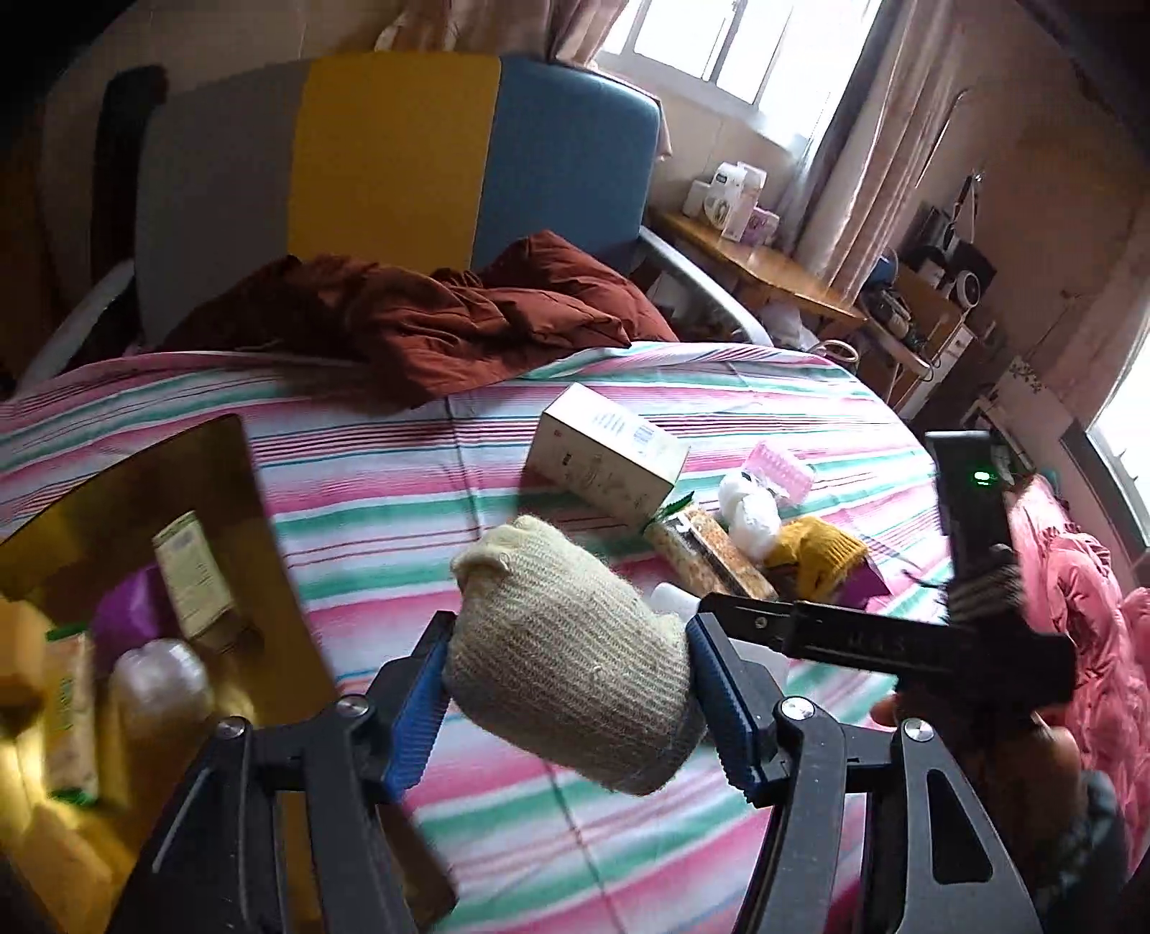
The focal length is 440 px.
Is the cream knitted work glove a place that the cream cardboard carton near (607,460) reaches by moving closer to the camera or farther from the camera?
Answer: Closer
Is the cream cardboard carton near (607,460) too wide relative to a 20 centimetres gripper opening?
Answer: No
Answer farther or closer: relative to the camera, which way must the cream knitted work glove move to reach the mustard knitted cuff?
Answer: Farther
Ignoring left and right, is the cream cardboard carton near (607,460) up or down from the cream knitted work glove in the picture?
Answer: Up
